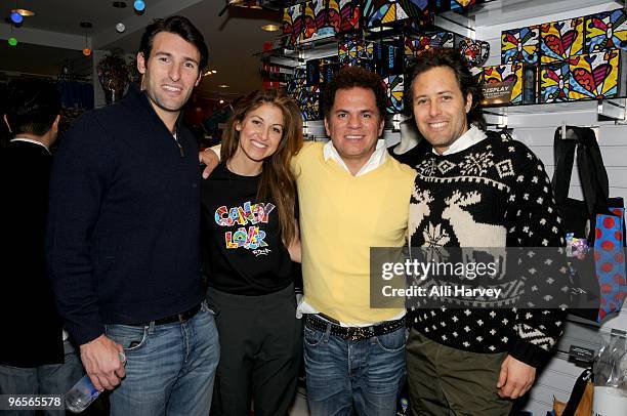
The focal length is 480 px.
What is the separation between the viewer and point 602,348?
6.87 feet

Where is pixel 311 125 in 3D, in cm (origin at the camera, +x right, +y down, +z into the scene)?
(-1, -57, 330)

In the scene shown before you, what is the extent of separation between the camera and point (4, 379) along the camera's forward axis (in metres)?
2.15

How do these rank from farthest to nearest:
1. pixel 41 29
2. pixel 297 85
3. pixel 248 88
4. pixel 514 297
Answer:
pixel 248 88 > pixel 41 29 > pixel 297 85 > pixel 514 297

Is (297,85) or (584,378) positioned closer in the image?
(584,378)

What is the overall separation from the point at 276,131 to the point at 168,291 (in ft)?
2.83

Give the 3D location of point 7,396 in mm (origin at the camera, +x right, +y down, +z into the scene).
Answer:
(-1373, 844, 2145)

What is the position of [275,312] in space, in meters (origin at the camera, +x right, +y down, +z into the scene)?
(-0.17, 0.46, 2.12)

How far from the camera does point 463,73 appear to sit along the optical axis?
188cm

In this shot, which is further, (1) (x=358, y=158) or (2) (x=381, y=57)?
(2) (x=381, y=57)

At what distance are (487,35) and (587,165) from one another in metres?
1.02

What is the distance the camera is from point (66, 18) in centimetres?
758

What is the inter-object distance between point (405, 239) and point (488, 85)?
85 centimetres

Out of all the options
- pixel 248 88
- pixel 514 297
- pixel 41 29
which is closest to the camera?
pixel 514 297

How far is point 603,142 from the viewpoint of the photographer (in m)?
2.31

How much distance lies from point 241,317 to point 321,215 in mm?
563

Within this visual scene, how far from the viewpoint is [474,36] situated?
106 inches

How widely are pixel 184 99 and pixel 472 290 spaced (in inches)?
51.9

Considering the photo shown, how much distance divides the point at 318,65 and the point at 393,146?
800mm

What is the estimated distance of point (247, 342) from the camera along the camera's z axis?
2096mm

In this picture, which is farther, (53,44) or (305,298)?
(53,44)

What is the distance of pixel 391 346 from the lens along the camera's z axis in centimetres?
202

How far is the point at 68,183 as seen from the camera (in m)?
1.52
